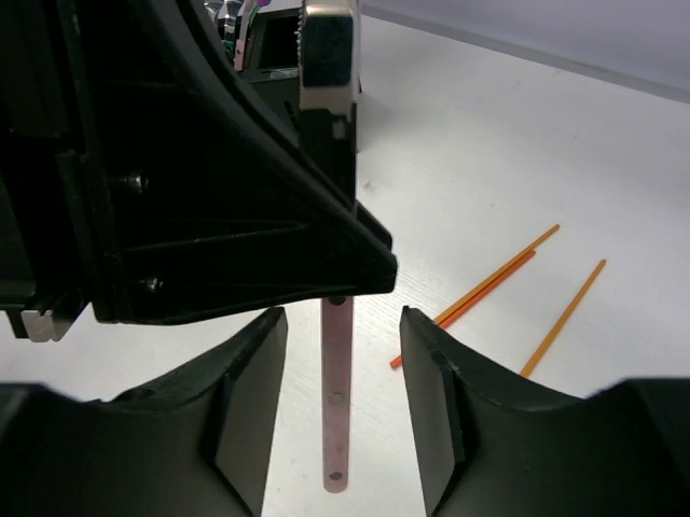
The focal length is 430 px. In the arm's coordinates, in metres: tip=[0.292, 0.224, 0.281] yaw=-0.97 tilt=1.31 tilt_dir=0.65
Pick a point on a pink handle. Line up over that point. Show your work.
Pink handle: pixel (336, 400)
Spot straight below the gripper: (341, 316)
Error right in the image: about -0.005 m
Error up in the image: about -0.027 m
Image right, in the arm's axes = (cos(yaw), sin(yaw)) = (cos(-0.97), sin(-0.97)) = (0.565, -0.825)
Image up, in the arm's axes = (-sin(yaw), cos(yaw)) = (0.825, 0.565)
Move = error right * image right + error up * image up = -0.005 * (0.565, -0.825) + (-0.027) * (0.825, 0.565) = (-0.025, -0.011) m
Target = tip + move = (0.292, 0.224) + (-0.025, -0.011) = (0.267, 0.213) m
Length of the move = sqrt((-0.025)^2 + (-0.011)^2) = 0.027 m
Lined up before moving (within 0.02 m)? 0.027 >= 0.02, so no
